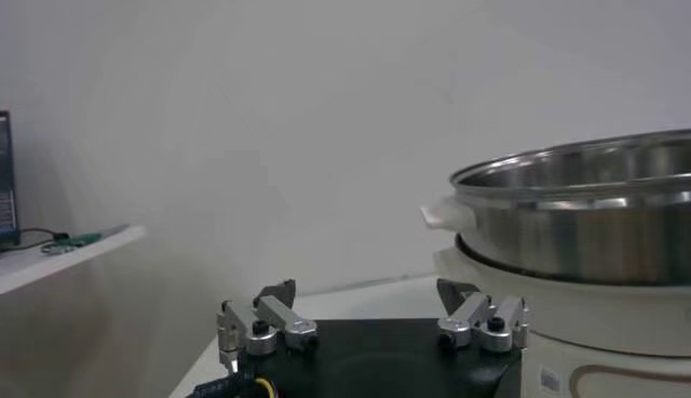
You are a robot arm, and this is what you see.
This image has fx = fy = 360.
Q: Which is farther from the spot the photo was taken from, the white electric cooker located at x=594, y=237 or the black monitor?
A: Farther: the black monitor
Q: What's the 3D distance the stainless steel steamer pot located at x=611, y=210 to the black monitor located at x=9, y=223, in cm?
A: ~88.8 centimetres
